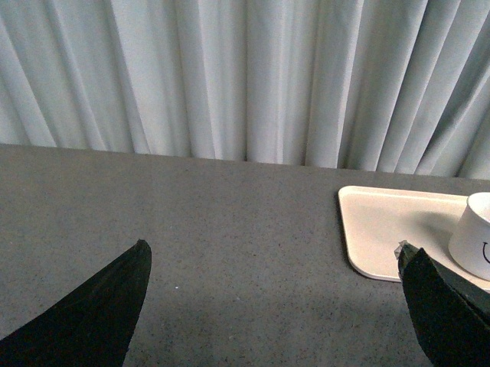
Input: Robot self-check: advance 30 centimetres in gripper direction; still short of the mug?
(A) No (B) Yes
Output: A
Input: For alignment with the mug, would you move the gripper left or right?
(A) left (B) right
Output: B
